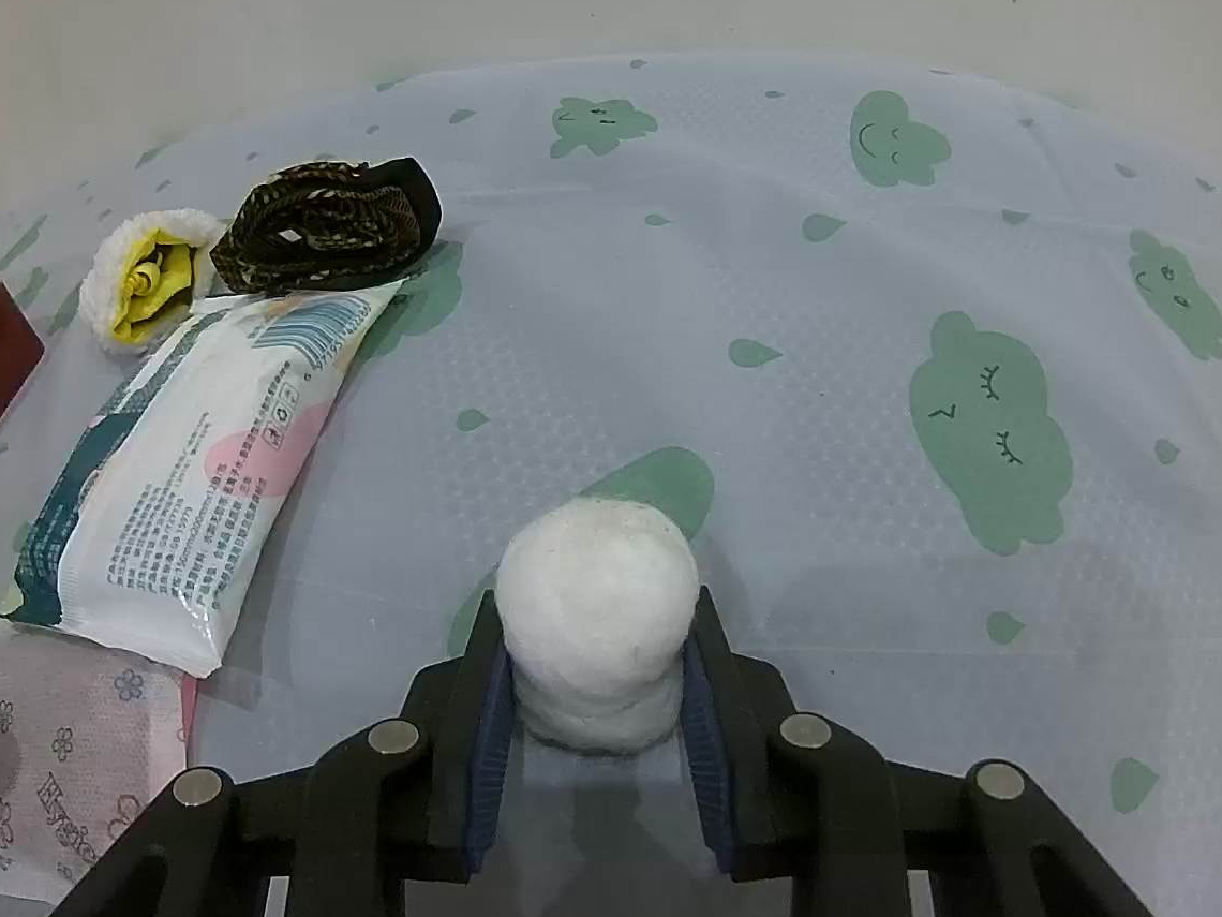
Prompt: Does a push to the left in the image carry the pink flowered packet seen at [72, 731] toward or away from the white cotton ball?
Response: Away from.

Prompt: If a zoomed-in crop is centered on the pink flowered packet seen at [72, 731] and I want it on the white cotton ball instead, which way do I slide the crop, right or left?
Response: Right.

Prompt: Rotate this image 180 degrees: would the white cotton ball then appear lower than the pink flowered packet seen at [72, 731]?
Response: Yes.

